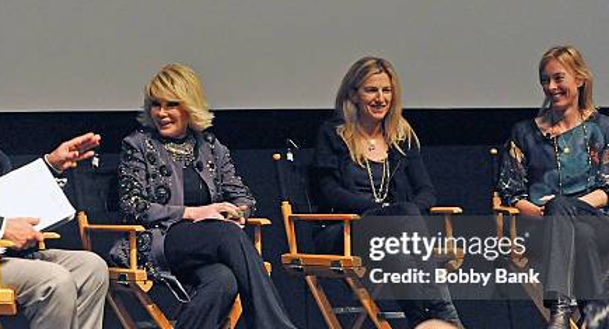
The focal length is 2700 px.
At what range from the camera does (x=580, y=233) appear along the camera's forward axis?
396 inches

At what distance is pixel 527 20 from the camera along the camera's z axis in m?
11.4

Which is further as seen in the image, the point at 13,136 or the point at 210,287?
the point at 13,136

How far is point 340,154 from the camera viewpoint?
10389 mm

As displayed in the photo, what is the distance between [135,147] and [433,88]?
2031 mm

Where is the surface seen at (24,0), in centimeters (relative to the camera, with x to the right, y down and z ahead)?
(-112, -66, 1082)

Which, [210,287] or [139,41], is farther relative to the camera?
[139,41]

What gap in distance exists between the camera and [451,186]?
1155cm

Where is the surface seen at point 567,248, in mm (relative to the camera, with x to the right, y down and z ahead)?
(967, 309, 9940)

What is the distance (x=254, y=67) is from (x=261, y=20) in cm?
20

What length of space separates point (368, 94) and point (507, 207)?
27.2 inches

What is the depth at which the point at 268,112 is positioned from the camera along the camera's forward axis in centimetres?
1117

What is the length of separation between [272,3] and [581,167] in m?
1.53

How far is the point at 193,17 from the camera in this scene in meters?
11.1

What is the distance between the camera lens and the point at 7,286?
8625 millimetres

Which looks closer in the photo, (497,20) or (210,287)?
(210,287)

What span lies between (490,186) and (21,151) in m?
2.10

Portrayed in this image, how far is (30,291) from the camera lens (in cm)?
859

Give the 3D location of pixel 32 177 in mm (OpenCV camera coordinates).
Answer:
(-897, 42, 8927)

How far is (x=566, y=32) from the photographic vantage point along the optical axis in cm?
1142

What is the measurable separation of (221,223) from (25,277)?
3.18 ft
